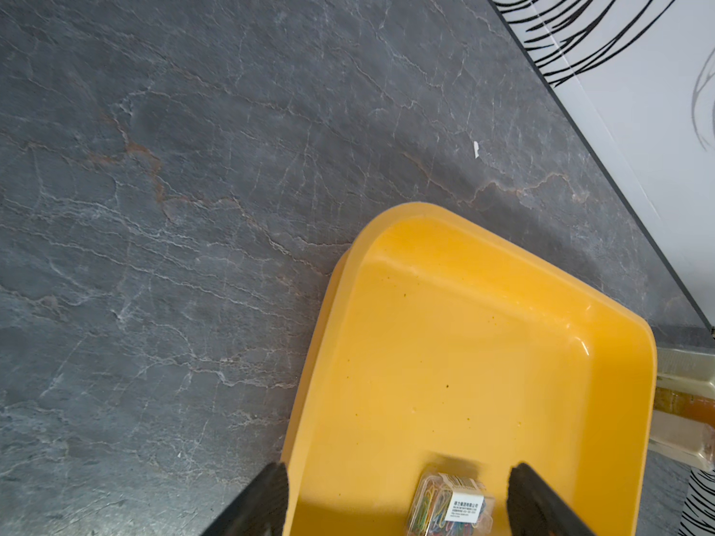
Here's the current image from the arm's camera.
Prompt: If the hand keeps moving straight where it points, how far until the fingertips are level with the tray at <477, 364> (inches)?
Response: Roughly 6.7 inches

Prompt: Would you say the tray at <477, 364> is left or right of the gripper?
Response: Right

